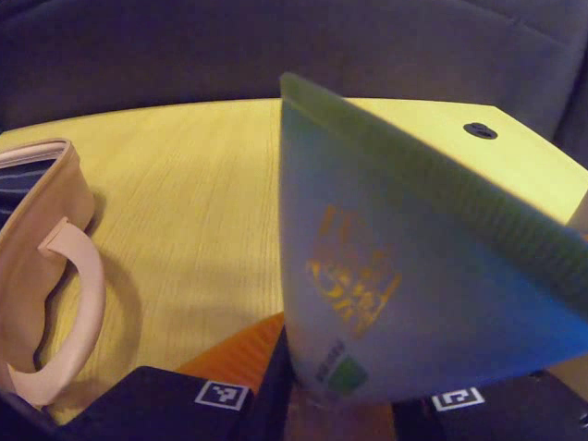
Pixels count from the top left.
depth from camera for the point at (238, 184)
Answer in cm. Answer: 27
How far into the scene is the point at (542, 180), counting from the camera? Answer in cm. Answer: 26
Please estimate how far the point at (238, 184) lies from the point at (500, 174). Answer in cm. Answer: 29
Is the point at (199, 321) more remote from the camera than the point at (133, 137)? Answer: No
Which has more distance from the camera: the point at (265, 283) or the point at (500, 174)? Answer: point at (500, 174)
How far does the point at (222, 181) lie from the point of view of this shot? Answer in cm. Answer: 27
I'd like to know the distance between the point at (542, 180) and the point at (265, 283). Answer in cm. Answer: 34
